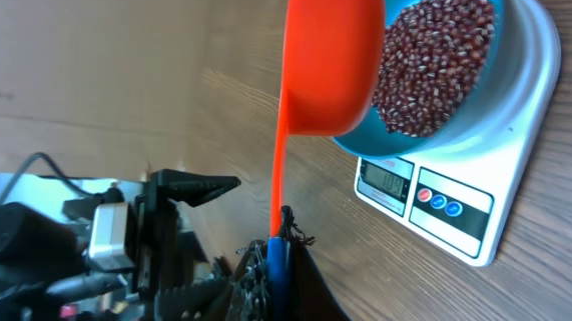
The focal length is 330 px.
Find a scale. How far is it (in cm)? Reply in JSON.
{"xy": [444, 187], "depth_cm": 27.4}
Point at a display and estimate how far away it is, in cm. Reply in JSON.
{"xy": [380, 177], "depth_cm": 33.6}
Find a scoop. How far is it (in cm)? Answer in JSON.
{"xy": [342, 59], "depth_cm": 9.6}
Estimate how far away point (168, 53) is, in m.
0.893
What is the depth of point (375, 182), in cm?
34.3
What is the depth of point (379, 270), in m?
0.347
